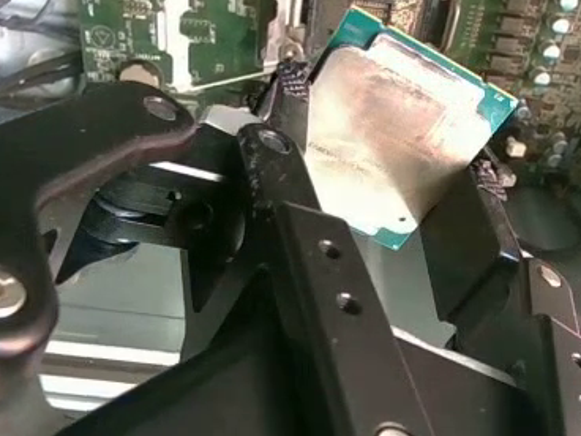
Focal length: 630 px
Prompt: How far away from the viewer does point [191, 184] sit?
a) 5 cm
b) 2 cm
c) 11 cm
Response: c

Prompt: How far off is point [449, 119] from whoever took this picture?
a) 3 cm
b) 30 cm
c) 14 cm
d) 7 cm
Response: c

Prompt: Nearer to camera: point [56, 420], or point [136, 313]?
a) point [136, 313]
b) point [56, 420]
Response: b

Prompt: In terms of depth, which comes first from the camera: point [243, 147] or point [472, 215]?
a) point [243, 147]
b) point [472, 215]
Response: a

